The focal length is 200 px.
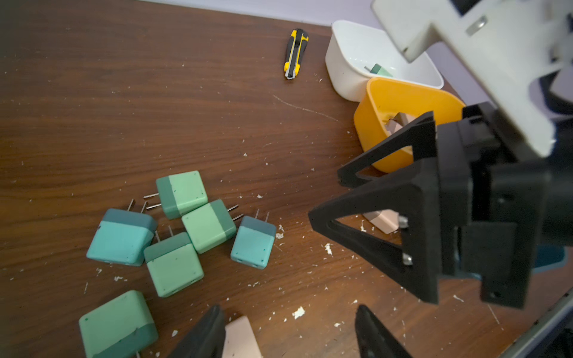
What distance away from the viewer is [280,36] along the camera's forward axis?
45.6cm

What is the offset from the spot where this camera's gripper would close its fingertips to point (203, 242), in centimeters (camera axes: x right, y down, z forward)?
(-8.7, -0.4, 11.3)

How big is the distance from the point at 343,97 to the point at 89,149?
41.9cm

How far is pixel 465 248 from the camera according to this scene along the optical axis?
8.1 cm

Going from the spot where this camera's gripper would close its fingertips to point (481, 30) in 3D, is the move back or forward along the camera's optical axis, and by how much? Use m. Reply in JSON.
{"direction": "back", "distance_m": 0.023}

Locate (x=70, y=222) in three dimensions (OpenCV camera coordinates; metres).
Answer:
(-0.221, 0.026, 0.204)

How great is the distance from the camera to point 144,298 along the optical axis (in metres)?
0.195

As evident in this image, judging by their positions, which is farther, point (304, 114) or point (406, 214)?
point (304, 114)

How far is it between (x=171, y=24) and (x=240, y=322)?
1.559 ft

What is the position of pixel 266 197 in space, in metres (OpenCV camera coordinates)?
(-0.028, 0.004, 0.277)

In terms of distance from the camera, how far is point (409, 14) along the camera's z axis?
81mm

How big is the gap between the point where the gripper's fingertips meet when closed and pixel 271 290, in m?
0.145

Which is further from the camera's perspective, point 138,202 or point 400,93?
point 400,93

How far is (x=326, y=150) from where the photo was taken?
0.344m

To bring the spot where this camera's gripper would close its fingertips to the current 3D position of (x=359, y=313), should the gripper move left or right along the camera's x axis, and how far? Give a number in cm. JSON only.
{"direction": "right", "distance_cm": 3.2}

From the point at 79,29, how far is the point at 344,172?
0.445 m

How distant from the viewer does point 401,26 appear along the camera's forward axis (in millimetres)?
84

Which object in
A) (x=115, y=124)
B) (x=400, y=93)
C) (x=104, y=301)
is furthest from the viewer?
(x=400, y=93)

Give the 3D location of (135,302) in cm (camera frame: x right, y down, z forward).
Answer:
(-13.1, 8.7, 17.3)

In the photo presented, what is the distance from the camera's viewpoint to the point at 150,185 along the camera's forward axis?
24.1 cm

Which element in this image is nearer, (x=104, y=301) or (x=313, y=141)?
(x=104, y=301)

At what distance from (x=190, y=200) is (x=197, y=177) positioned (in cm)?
2.7

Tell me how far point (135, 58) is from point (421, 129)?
406 mm

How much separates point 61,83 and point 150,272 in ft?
0.904

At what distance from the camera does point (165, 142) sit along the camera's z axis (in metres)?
0.270

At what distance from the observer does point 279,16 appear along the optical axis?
1.624 feet

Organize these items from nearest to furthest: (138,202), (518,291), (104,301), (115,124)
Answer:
(518,291)
(104,301)
(138,202)
(115,124)
